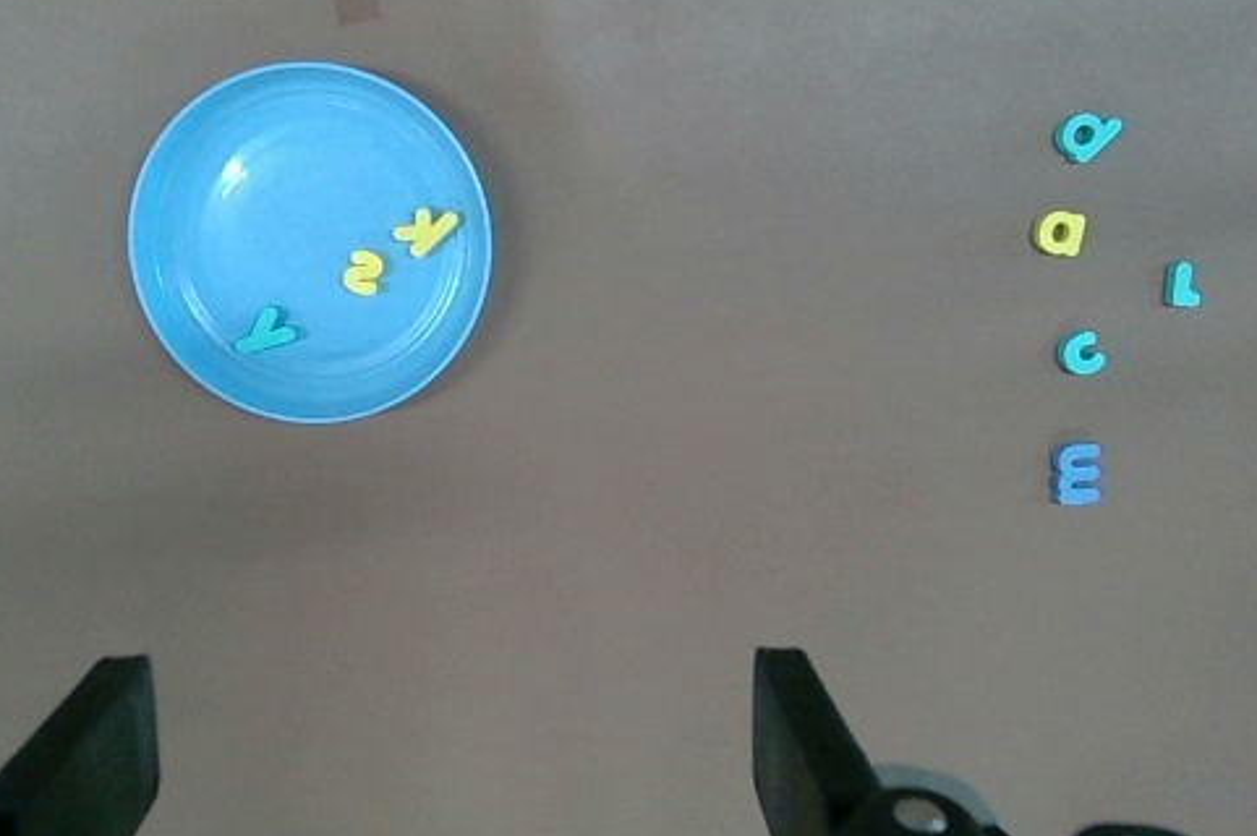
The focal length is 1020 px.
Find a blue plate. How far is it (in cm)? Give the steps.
Location: (205, 306)
Opposite edges: (129, 244), (492, 244)
Size in pixels = 492 - 129 = 363 px
True size ~ 19.8 cm
Distance from the camera = focal length * true size / size in pixels = 1020 * 19.8 / 363 = 55.6 cm
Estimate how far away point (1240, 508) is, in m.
0.600
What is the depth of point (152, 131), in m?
0.567
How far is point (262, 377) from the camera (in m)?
0.576
